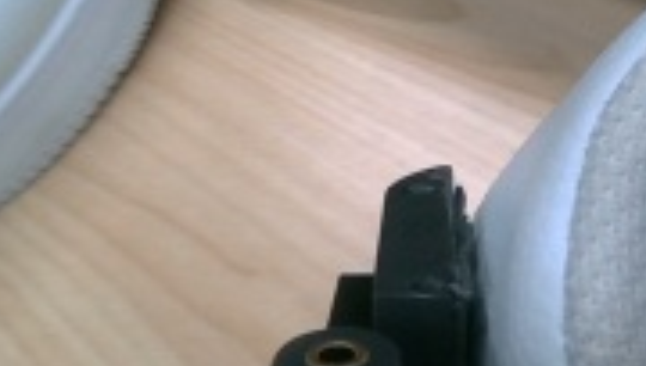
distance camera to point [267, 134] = 9.2 inches
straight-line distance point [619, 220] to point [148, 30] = 8.8 inches
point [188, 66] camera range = 10.0 inches
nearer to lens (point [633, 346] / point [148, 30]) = point [633, 346]
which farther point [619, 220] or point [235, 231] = point [235, 231]
